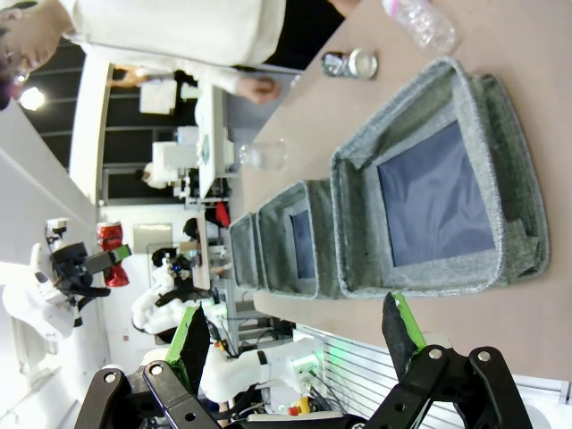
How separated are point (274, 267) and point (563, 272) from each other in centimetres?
66.1

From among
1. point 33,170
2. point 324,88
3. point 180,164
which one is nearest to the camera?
point 324,88

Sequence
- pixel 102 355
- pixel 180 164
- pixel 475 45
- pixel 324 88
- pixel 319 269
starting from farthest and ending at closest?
pixel 180 164, pixel 102 355, pixel 324 88, pixel 319 269, pixel 475 45

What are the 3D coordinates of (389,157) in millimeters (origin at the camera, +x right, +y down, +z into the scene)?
(154, -95, 457)

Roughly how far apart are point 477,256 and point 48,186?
157.81 inches

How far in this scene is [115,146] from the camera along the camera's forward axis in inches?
213.71

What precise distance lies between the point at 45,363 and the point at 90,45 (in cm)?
300.1

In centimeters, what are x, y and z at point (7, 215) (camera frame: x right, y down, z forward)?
(-229.5, -5.5, 200.6)

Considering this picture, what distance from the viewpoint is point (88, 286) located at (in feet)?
1.780

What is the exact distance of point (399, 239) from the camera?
1.483 ft

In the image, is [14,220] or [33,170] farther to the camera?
[33,170]

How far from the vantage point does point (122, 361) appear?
15.603ft

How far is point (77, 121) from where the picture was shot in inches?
188.45

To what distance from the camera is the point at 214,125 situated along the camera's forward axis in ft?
6.917

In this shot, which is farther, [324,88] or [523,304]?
[324,88]

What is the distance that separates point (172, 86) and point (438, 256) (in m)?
5.560

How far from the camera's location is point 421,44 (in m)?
0.353

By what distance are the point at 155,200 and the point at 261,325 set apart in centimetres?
400.9

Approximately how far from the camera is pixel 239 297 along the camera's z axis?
2500 millimetres

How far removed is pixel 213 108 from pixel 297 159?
1555 millimetres

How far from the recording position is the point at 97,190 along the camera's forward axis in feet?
17.089

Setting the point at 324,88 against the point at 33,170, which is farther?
the point at 33,170

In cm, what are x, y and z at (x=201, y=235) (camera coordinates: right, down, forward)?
(-64.8, 10.2, 251.9)
